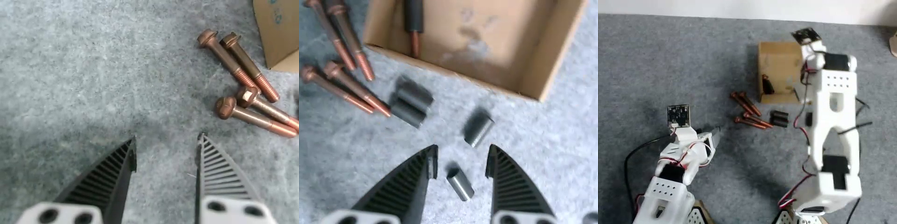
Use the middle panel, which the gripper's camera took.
How far away does the sleeve near (460, 184) sit from the point where this was shot?
(a) 45.0 cm (b) 22.7 cm
=> b
whats closer to the camera point (506, 72) or the cardboard box near (554, 70)
(a) the cardboard box near (554, 70) (b) point (506, 72)
=> a
Q: distance between the cardboard box near (554, 70) and point (467, 186)?
(a) 14.6 cm (b) 21.2 cm
=> a
Please tell me whether point (478, 194) or point (533, 7) is farther from the camera.
(a) point (533, 7) (b) point (478, 194)
=> b
Looking at this photo, what's the depth of point (402, 78)?
(a) 37.0 cm (b) 21.3 cm
=> b
Which one is farther, camera-wise: point (467, 186) or point (373, 15)?
(a) point (467, 186) (b) point (373, 15)
=> a
Depth estimate for point (462, 174), please.
(a) 12.1 cm (b) 6.3 cm (c) 23.0 cm
=> c
Give me the direct distance from point (373, 15) to the sleeve near (460, 184).
(a) 17.7 cm (b) 128.8 cm (c) 66.5 cm (d) 34.3 cm
=> a
